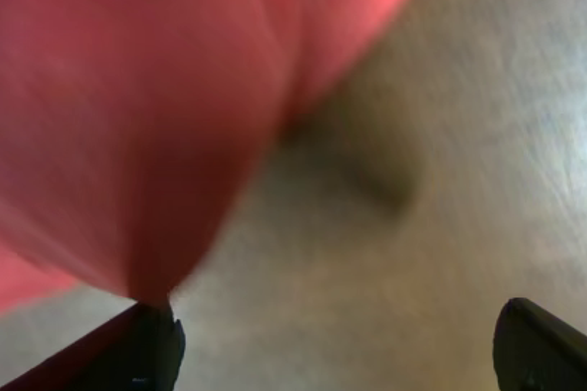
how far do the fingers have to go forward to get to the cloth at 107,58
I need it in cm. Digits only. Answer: 2.6
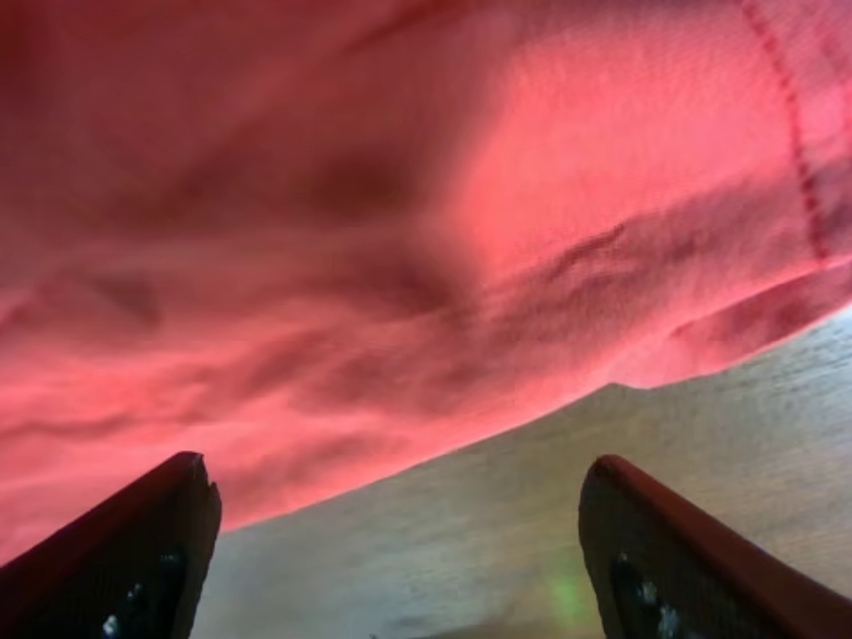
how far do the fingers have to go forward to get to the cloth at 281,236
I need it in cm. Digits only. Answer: 5.7
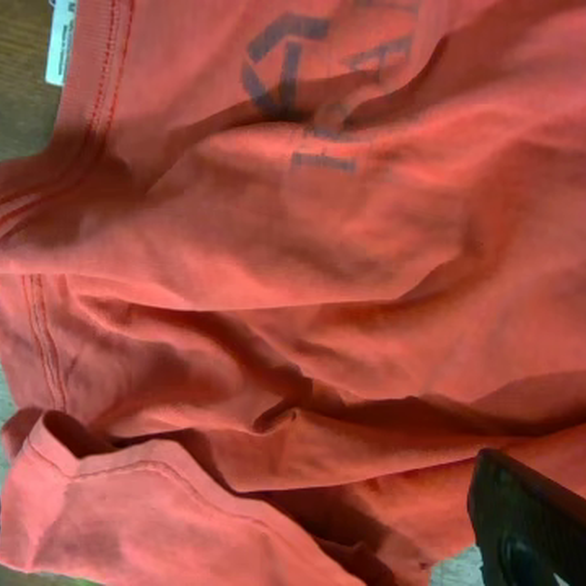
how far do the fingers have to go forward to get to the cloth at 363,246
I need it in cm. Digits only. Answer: 11.1
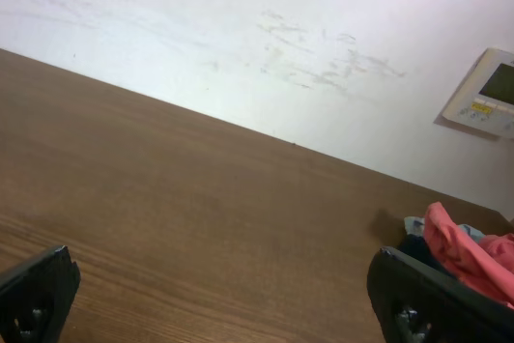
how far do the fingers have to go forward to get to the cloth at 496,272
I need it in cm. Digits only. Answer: 16.5
